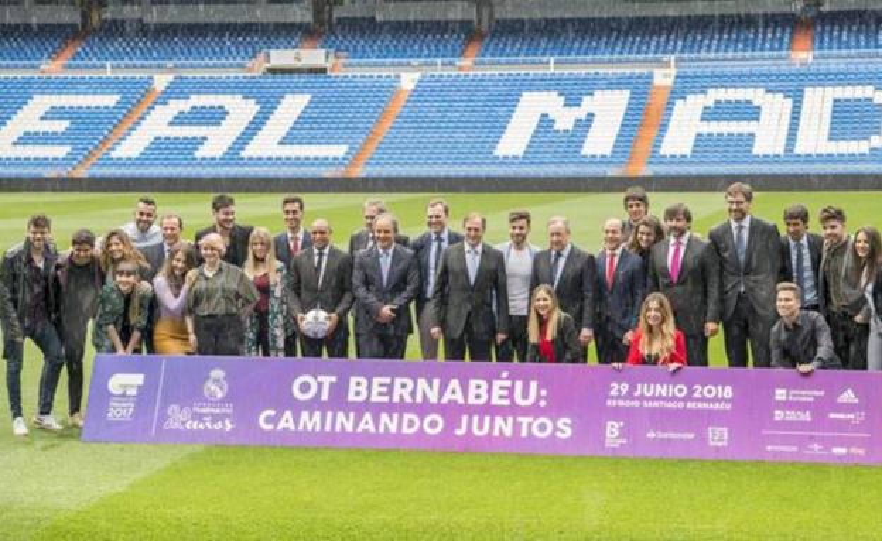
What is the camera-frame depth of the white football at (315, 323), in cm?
1296.1
